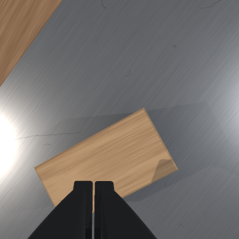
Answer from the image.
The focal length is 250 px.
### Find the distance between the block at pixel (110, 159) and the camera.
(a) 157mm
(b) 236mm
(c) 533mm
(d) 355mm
(a) 157mm

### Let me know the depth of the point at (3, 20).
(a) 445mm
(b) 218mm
(b) 218mm

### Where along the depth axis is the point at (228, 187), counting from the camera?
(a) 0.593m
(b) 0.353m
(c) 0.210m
(c) 0.210m

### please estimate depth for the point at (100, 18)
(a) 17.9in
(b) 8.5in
(b) 8.5in

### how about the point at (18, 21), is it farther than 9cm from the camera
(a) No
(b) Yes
(b) Yes

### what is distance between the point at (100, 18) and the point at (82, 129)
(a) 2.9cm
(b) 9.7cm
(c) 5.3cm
(b) 9.7cm

